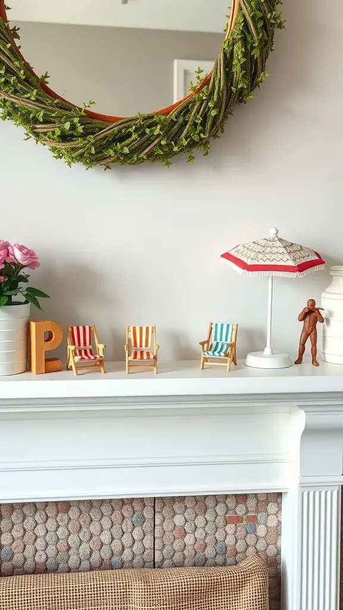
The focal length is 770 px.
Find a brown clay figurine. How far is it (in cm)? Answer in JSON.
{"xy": [309, 330], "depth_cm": 166.6}
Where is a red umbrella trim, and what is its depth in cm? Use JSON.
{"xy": [275, 267], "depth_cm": 159.9}
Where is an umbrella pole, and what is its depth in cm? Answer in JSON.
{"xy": [270, 318], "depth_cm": 167.9}
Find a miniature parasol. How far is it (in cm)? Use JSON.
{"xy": [272, 265], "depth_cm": 160.0}
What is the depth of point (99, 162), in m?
1.653
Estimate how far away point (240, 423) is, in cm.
166.4
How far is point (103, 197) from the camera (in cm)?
170.3
